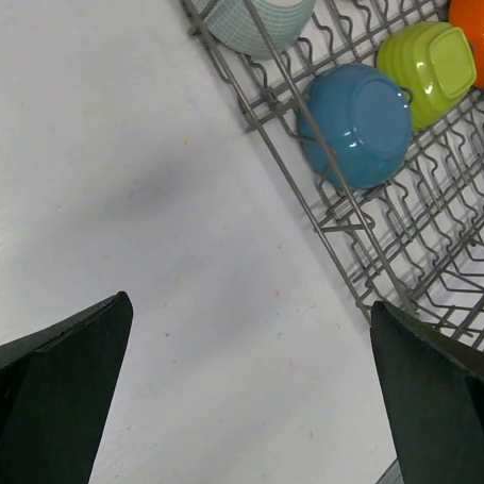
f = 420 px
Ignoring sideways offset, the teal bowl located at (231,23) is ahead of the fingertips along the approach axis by 25 centimetres.
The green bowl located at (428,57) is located 35 centimetres from the end effector's fingertips.
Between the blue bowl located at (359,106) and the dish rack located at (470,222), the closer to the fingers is the blue bowl.
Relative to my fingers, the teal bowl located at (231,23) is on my left.
